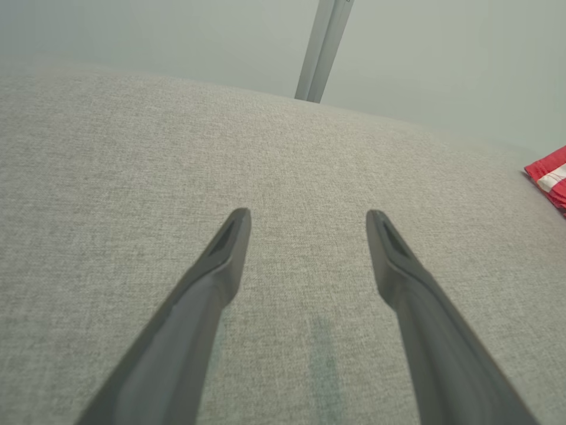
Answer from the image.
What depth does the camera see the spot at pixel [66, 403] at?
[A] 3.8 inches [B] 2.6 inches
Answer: [A]
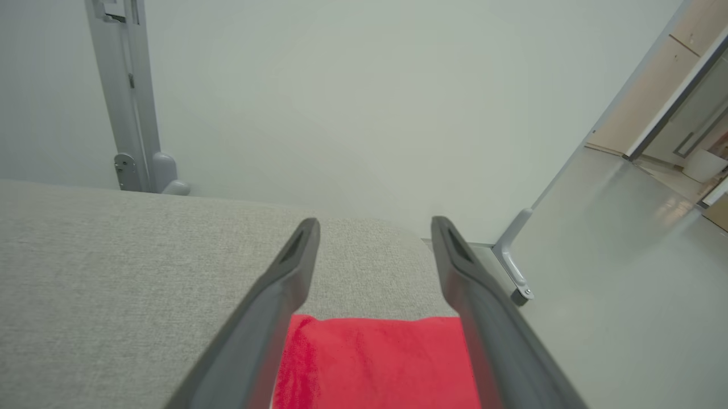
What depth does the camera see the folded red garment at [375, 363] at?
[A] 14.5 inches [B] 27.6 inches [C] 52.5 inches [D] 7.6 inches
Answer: [D]
